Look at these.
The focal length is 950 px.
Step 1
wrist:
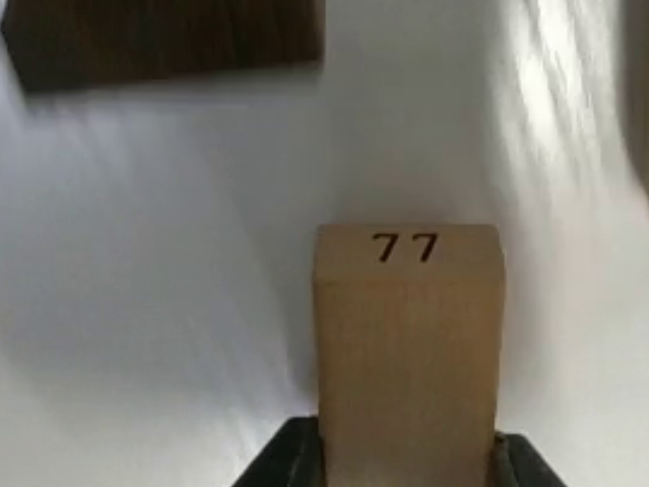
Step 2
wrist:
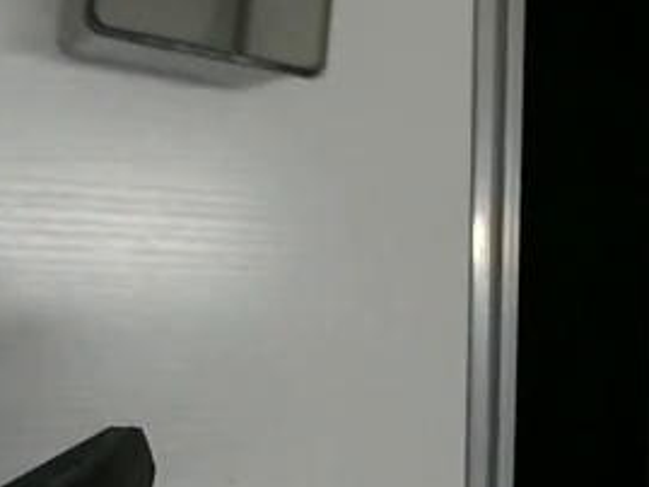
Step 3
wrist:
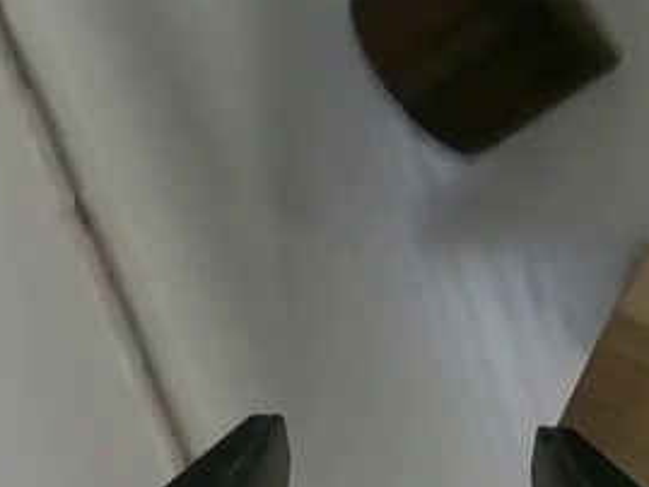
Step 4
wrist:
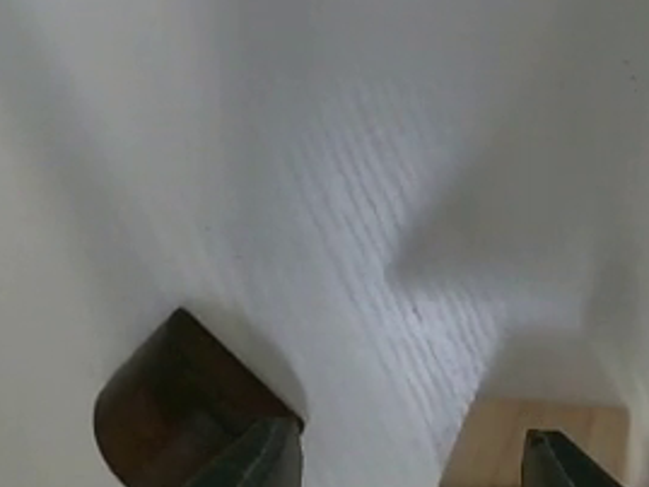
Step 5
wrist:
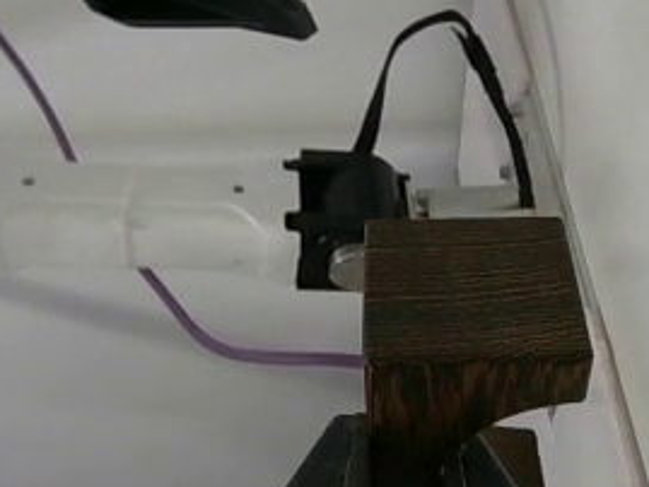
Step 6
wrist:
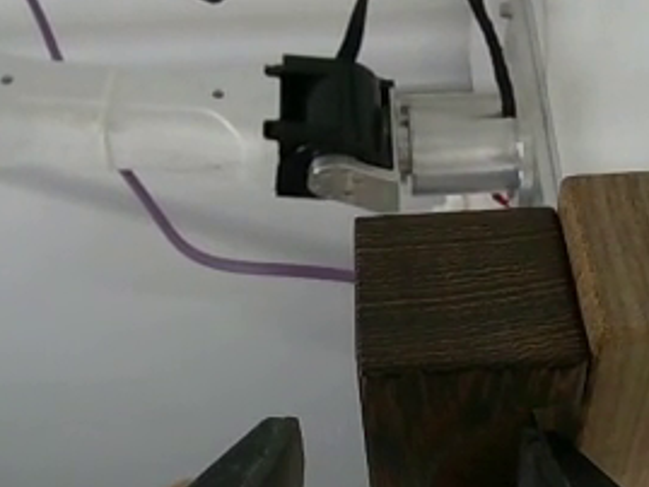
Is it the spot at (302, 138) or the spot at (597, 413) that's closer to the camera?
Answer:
Of the spot at (302, 138) and the spot at (597, 413), nearest the camera position is the spot at (597, 413).
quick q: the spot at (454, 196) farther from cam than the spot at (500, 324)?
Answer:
yes
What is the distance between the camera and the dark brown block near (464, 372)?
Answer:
In camera coordinates, the dark brown block near (464, 372) has a depth of 11.7 centimeters.
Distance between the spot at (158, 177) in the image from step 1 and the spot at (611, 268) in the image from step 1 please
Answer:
In the real scene, the spot at (158, 177) in the image from step 1 and the spot at (611, 268) in the image from step 1 are separated by 6.9 centimeters, point to point.
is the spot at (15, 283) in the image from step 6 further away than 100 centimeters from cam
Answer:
yes
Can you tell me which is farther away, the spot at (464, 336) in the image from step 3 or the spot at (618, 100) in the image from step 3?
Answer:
Between the spot at (464, 336) in the image from step 3 and the spot at (618, 100) in the image from step 3, the more distant from the lens is the spot at (464, 336) in the image from step 3.
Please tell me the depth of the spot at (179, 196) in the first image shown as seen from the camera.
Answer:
The spot at (179, 196) in the first image shown is at a depth of 13.7 centimeters.
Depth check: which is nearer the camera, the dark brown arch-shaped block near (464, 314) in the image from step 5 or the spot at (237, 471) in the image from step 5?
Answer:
Comparing the dark brown arch-shaped block near (464, 314) in the image from step 5 with the spot at (237, 471) in the image from step 5, the nearer to the camera is the dark brown arch-shaped block near (464, 314) in the image from step 5.
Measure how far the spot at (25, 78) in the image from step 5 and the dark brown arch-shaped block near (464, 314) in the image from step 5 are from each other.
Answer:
A string stretched from the spot at (25, 78) in the image from step 5 to the dark brown arch-shaped block near (464, 314) in the image from step 5 would measure 79.4 centimeters.
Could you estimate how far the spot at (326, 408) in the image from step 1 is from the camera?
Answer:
The depth at the spot at (326, 408) in the image from step 1 is 12.7 centimeters.
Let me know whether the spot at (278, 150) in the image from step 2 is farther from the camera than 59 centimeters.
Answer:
no
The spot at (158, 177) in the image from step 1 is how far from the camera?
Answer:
The estimated depth of the spot at (158, 177) in the image from step 1 from the camera is 13.5 centimeters.
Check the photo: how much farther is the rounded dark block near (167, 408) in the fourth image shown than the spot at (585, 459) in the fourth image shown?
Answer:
The extra depth of the rounded dark block near (167, 408) in the fourth image shown over the spot at (585, 459) in the fourth image shown is 6.1 centimeters.
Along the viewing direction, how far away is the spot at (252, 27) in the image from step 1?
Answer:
Relative to the camera, the spot at (252, 27) in the image from step 1 sits at a depth of 9.9 centimeters.
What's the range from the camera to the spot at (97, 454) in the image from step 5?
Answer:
The spot at (97, 454) in the image from step 5 is at a depth of 144.0 centimeters.
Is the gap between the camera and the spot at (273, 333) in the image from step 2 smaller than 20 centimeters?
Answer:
no
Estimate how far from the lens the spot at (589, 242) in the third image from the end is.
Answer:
The distance from the camera to the spot at (589, 242) in the third image from the end is 15.8 centimeters.
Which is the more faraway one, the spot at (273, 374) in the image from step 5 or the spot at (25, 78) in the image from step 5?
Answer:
Of the spot at (273, 374) in the image from step 5 and the spot at (25, 78) in the image from step 5, the camera is farther from the spot at (273, 374) in the image from step 5.
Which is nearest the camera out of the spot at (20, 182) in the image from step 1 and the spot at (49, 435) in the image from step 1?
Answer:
In the depth comparison of the spot at (20, 182) in the image from step 1 and the spot at (49, 435) in the image from step 1, the closer one is the spot at (20, 182) in the image from step 1.
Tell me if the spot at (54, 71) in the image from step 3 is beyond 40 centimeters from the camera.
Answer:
no
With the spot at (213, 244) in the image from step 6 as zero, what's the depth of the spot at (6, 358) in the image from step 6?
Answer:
The spot at (6, 358) in the image from step 6 sits deeper in the scene than the spot at (213, 244) in the image from step 6, by 22.7 centimeters.
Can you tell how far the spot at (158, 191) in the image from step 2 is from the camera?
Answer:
The camera's distance to the spot at (158, 191) in the image from step 2 comes out to 37.0 centimeters.
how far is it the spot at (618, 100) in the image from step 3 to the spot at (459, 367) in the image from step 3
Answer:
The segment joining the spot at (618, 100) in the image from step 3 and the spot at (459, 367) in the image from step 3 has a length of 6.0 centimeters.
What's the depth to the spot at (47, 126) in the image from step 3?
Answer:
The image puts the spot at (47, 126) in the image from step 3 at a depth of 19.5 centimeters.
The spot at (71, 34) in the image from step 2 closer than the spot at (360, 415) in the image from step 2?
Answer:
yes
